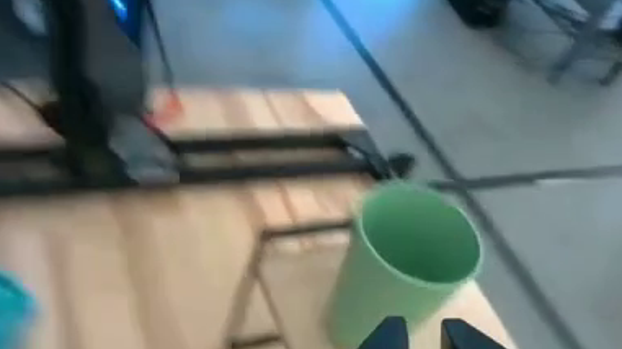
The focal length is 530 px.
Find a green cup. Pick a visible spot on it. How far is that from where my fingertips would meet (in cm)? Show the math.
Where the fingertips would meet: at (438, 341), depth: about 10.9 cm
Green cup: at (415, 253), depth: about 38.4 cm
Forward = object depth - fingertip depth = 38.4 - 10.9 = 27.5 cm
Right of the fingertips: about 1.0 cm
Down from the fingertips: about -1.7 cm
Total distance = sqrt(forward^2 + right^2 + down^2) = sqrt(27.5^2 + 1.0^2 + (-1.7)^2) = 27.6 cm
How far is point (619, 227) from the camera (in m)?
2.707
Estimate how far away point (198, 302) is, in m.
0.553
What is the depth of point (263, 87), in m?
2.468
